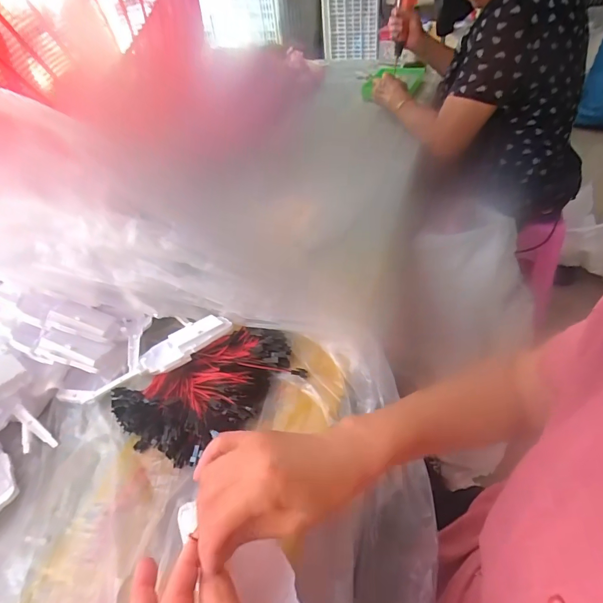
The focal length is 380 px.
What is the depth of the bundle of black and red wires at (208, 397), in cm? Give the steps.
Edge pixels: (122, 429), (290, 346)
True size ≈ 20.0 cm
Size in pixels = √((290 − 122)² + (429 − 346)²) = 187 px
Depth = focal length × true size / size in pixels = 380 × 20.0 / 187 = 40.6 cm
